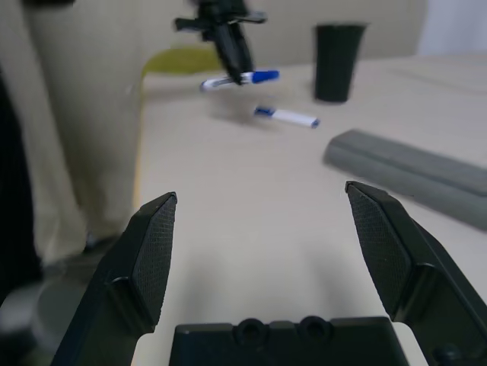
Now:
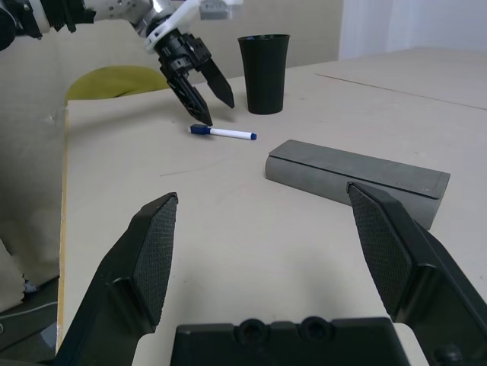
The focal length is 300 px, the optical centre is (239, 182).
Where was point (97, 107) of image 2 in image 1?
[169, 83]
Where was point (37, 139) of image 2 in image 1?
[112, 108]
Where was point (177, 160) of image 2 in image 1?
[240, 138]
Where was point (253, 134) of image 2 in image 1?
[317, 120]
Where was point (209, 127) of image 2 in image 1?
[273, 110]
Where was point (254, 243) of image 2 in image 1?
[305, 221]
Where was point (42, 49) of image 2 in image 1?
[126, 26]
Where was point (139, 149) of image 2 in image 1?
[206, 124]
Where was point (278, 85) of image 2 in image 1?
[347, 75]
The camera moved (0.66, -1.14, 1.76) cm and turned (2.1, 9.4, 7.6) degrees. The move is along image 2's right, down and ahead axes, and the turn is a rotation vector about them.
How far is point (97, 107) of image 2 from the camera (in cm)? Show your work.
Same point in image 1: (169, 83)
Lens distortion: small
Without the rotation = (169, 83) rotated by (-2.1, -9.4, -7.6) degrees = (103, 104)
Disparity in x = 103 - 97 = 6 px, too small to triangulate
Estimated depth ≈ 57.6 cm
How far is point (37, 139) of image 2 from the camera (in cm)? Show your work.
Same point in image 1: (112, 108)
Lens distortion: small
Without the rotation = (112, 108) rotated by (-2.1, -9.4, -7.6) degrees = (41, 136)
Disparity in x = 41 - 37 = 4 px, too small to triangulate
Estimated depth ≈ 91.5 cm
